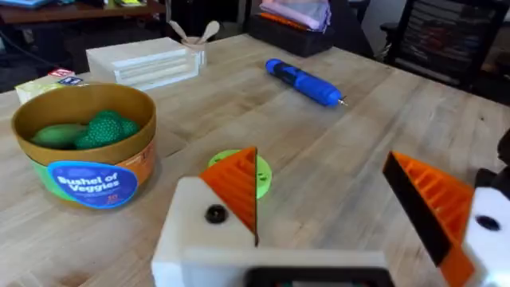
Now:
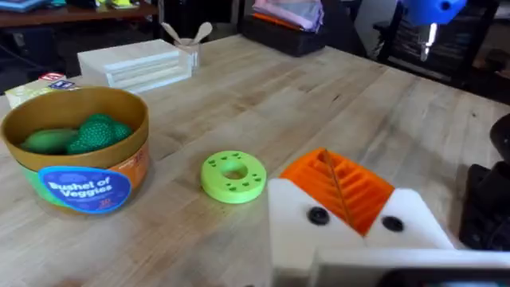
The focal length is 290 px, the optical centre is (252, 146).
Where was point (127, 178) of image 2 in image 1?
[134, 174]
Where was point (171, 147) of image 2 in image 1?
[178, 145]
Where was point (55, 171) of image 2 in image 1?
[64, 166]
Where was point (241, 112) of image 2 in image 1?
[246, 111]
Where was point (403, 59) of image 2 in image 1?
[411, 61]
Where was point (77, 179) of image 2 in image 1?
[85, 174]
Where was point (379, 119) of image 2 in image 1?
[386, 120]
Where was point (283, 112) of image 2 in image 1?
[289, 111]
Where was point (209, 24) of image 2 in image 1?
[216, 23]
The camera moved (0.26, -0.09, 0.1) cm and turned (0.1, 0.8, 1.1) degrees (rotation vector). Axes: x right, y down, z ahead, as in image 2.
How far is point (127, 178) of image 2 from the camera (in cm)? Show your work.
Match in image 1: (134, 174)
Lens distortion: small
Corrected for the turn = (134, 174) rotated by (-0.1, -0.8, -1.1) degrees = (130, 177)
Shift in x = 130 - 127 = 3 px, too small to triangulate
Depth ≈ 31.6 cm
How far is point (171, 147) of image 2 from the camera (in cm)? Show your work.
Match in image 1: (178, 145)
Lens distortion: small
Corrected for the turn = (178, 145) rotated by (-0.1, -0.8, -1.1) degrees = (174, 147)
Shift in x = 174 - 171 = 3 px, too small to triangulate
Depth ≈ 44.5 cm
